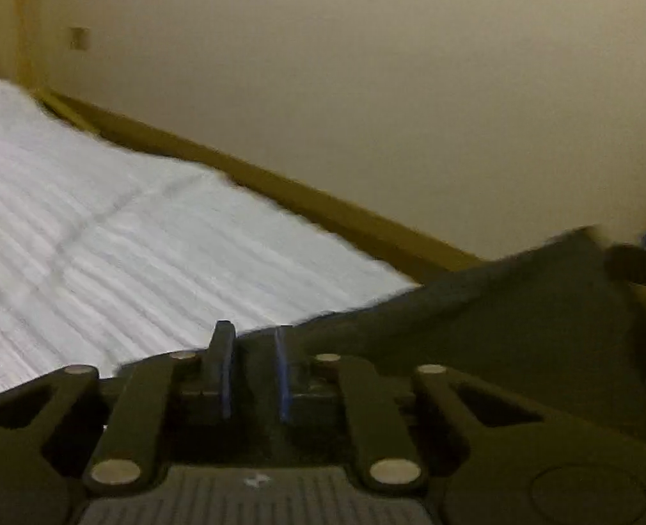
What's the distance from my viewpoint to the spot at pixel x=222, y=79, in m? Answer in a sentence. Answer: The camera sees the spot at pixel x=222, y=79 at a depth of 1.182 metres.
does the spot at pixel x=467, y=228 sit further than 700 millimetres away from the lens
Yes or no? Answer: Yes.
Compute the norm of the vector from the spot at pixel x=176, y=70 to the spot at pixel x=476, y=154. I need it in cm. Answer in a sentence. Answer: distance from the spot at pixel x=176, y=70 to the spot at pixel x=476, y=154 is roughly 84.2 centimetres
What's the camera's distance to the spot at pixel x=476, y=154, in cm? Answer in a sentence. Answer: Relative to the camera, the spot at pixel x=476, y=154 sits at a depth of 103.3 centimetres.
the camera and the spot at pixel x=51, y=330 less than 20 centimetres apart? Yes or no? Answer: No.
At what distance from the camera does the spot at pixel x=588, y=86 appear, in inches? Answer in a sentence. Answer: Looking through the camera, the spot at pixel x=588, y=86 is about 32.9 inches away.
